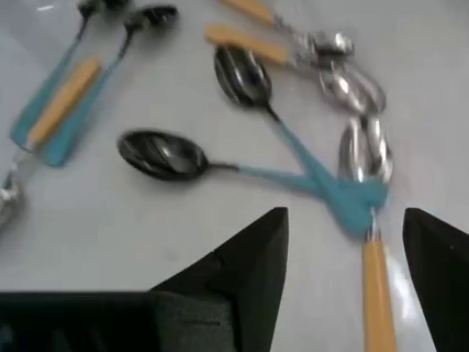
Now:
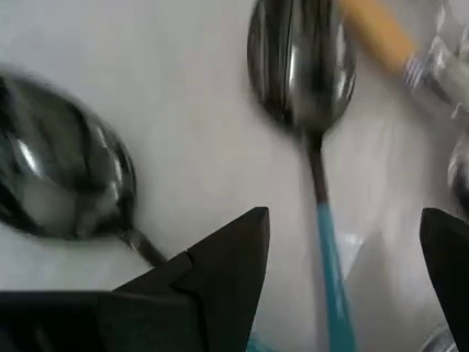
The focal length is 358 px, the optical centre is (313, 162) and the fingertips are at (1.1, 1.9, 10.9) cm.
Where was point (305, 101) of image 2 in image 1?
[252, 89]
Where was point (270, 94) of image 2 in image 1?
[236, 94]
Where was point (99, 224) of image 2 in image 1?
[198, 168]
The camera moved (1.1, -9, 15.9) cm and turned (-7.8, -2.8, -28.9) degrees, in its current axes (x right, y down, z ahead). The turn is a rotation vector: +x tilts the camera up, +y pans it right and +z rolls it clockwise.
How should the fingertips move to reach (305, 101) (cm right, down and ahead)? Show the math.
Same point in image 1: (252, 89)
Lens distortion: small
With the camera's turn undone = (252, 89) rotated by (7.8, 2.8, 28.9) degrees = (324, 22)
Parallax in y = 22 - 101 = -79 px
Pixels from centre = 22 - 162 = -140 px
Depth = (focal length * move down - pixels from centre * move ahead) / parallax = (358 * (-9) - (-140) * 15.9) / (-79) = (-3222 - (-2226)) / (-79) = -996 / (-79) = 12.6 cm
Right of the camera = (x - centre x) * depth / focal length = (305 - 313) * 12.6 / 358 = -0.3 cm
Down from the camera = (y - centre y) * depth / focal length = (101 - 162) * 12.6 / 358 = -2.1 cm
From the fingertips = (right, down, depth) - fingertips = (-0.3, -2.1, 12.6) - (1.1, 1.9, 10.9) = (-1.4, -4.0, 1.7) cm
Between the fingers? no
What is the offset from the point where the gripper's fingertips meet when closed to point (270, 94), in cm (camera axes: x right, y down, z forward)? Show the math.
Same point in image 1: (236, 94)
Lens distortion: small
With the camera's turn undone = (236, 94) rotated by (7.8, 2.8, 28.9) degrees = (307, 19)
Parallax in y = 19 - 94 = -75 px
Pixels from centre = 19 - 162 = -143 px
Depth = (focal length * move down - pixels from centre * move ahead) / parallax = (358 * (-9) - (-143) * 15.9) / (-75) = (-3222 - (-2273.7)) / (-75) = -948.3 / (-75) = 12.6 cm
Right of the camera = (x - centre x) * depth / focal length = (270 - 313) * 12.6 / 358 = -1.5 cm
Down from the camera = (y - centre y) * depth / focal length = (94 - 162) * 12.6 / 358 = -2.4 cm
From the fingertips = (right, down, depth) - fingertips = (-1.5, -2.4, 12.6) - (1.1, 1.9, 10.9) = (-2.6, -4.3, 1.7) cm
Between the fingers? no
